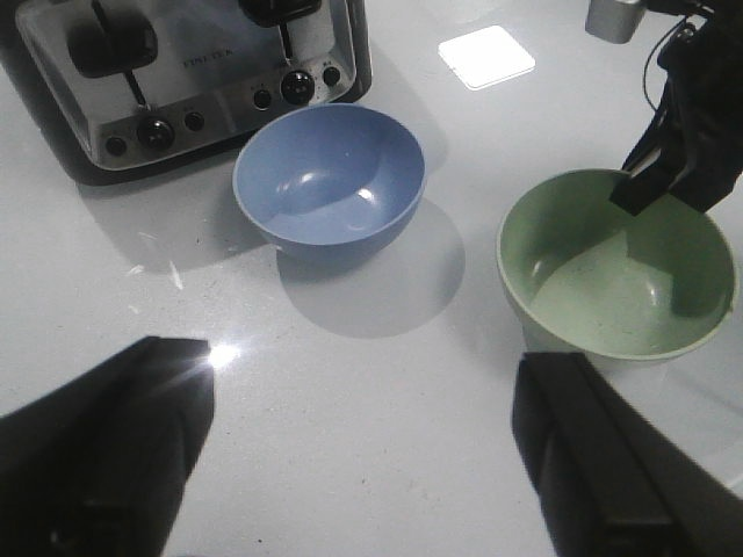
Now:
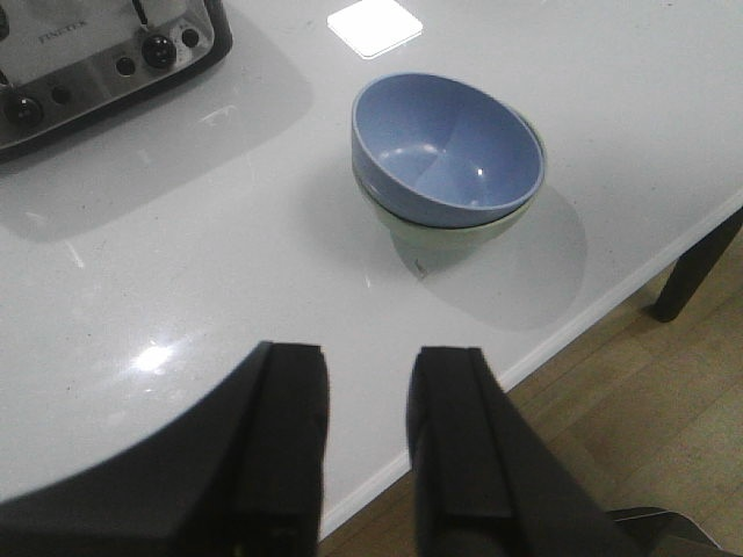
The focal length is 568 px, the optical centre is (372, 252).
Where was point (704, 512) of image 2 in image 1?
out of view
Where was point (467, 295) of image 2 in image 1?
hidden
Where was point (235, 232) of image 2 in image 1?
[350, 294]
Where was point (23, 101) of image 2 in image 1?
[157, 124]
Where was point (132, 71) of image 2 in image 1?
[268, 105]
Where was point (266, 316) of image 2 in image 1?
[375, 400]
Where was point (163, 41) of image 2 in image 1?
[304, 77]
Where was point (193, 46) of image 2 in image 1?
[332, 85]
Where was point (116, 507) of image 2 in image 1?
on the gripper
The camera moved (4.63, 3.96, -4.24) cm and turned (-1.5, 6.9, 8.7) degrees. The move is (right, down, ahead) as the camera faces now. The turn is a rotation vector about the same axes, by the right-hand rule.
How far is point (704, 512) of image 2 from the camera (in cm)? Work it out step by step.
Match in image 1: out of view, so can't triangulate
Depth: about 97.9 cm
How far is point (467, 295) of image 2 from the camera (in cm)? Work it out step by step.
Match in image 1: hidden, so can't triangulate
Depth: about 39.9 cm
